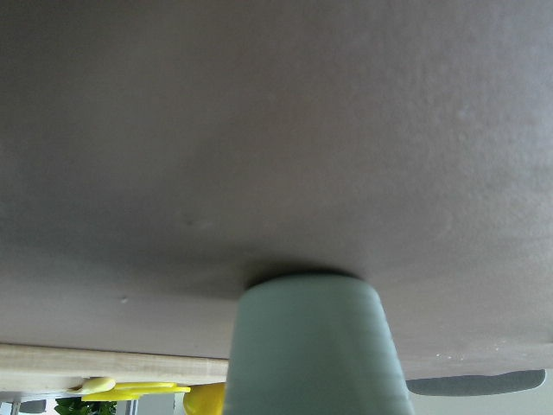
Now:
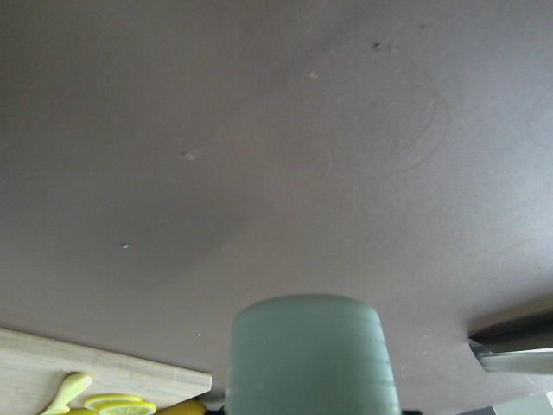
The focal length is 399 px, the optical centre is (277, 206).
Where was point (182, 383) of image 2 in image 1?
[216, 376]
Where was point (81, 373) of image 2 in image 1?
[102, 378]
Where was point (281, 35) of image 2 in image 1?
[409, 29]
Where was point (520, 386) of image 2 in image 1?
out of view
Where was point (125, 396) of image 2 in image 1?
[156, 384]
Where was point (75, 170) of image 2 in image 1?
[15, 241]
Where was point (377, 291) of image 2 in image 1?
[460, 319]
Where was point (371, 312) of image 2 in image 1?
moved
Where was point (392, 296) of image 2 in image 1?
[479, 321]
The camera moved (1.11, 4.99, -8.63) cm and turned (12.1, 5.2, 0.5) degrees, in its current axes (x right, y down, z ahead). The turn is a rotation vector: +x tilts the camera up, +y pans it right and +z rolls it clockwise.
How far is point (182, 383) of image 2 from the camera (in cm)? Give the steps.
In image 1: (216, 376)
Lens distortion: small
Corrected for the turn = (216, 376) rotated by (-12.1, -5.2, -0.5) degrees = (170, 493)
Parallax in y = 493 - 383 = 110 px
Pixels from centre = 493 - 206 = 287 px
Depth = (focal length * move down - pixels from centre * move ahead) / parallax = (399 * 4.99 - 287 * (-8.63)) / 110 = (1991.01 - (-2476.81)) / 110 = 4467.82 / 110 = 40.6 cm
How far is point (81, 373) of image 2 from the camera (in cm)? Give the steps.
In image 1: (102, 378)
Lens distortion: small
Corrected for the turn = (102, 378) rotated by (-12.1, -5.2, -0.5) degrees = (32, 504)
Parallax in y = 504 - 373 = 131 px
Pixels from centre = 504 - 206 = 298 px
Depth = (focal length * move down - pixels from centre * move ahead) / parallax = (399 * 4.99 - 298 * (-8.63)) / 131 = (1991.01 - (-2571.74)) / 131 = 4562.75 / 131 = 34.8 cm
